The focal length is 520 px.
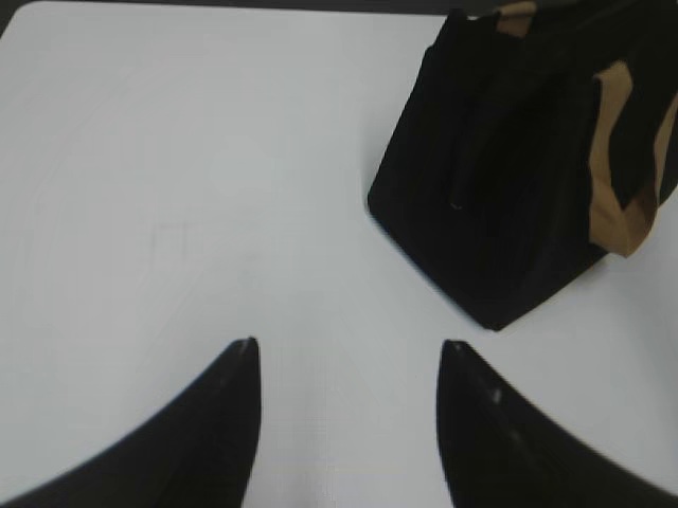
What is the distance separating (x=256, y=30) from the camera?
627 mm

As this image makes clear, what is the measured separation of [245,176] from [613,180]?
30.4 cm

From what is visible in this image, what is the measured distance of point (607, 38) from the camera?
0.270 meters

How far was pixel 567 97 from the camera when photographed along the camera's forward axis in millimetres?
267

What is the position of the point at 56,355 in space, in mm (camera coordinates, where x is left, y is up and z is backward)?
(204, -83, -375)

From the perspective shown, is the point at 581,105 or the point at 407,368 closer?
the point at 581,105

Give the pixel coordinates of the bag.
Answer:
(509,180)

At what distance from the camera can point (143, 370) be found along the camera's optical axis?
14.54 inches

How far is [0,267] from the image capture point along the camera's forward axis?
1.361 feet

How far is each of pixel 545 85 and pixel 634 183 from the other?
0.110 m

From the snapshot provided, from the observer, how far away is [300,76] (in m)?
0.575

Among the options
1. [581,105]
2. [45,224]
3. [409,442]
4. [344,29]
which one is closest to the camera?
[581,105]

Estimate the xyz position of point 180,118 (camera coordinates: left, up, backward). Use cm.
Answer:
(16.2, 12.2, -52.4)

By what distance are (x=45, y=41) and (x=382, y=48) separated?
38.5 cm

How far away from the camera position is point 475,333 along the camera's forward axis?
0.393 meters

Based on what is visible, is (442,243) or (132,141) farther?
(132,141)

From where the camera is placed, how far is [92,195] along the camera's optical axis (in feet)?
1.513

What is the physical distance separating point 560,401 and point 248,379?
1.053ft
